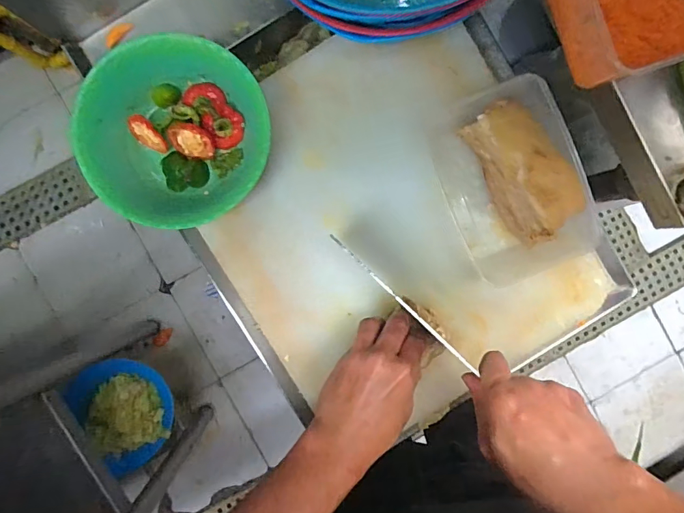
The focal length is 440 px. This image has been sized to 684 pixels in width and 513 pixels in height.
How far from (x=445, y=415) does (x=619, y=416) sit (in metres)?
1.097

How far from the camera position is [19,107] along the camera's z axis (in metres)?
1.270

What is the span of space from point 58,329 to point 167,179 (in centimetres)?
94.9

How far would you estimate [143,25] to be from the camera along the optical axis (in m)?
0.456

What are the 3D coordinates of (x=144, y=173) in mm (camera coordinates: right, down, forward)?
(-194, -81, 434)

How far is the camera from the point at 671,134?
399 millimetres

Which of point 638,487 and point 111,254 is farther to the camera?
point 111,254

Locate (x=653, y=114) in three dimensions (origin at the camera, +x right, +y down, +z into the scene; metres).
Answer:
(0.280, -0.128, 0.398)

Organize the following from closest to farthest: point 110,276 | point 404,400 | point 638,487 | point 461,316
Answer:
point 638,487
point 404,400
point 461,316
point 110,276

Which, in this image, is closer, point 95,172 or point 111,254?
point 95,172

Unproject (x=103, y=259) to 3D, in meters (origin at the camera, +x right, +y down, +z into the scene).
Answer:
(-0.633, 0.008, 1.172)

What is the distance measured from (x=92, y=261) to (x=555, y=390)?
1.176 meters

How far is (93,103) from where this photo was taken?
39.7 centimetres

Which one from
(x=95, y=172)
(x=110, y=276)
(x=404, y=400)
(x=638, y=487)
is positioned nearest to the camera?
(x=638, y=487)

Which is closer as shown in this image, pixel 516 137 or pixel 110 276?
pixel 516 137

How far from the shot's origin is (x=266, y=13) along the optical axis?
18.93 inches

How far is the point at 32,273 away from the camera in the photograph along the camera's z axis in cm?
118.4

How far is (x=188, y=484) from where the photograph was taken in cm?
126.4

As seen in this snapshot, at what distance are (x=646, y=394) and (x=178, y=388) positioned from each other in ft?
4.363

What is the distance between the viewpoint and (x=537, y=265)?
1.544 feet

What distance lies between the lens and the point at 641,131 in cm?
39.5

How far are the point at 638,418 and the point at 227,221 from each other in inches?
54.41

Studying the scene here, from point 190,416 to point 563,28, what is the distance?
1202mm
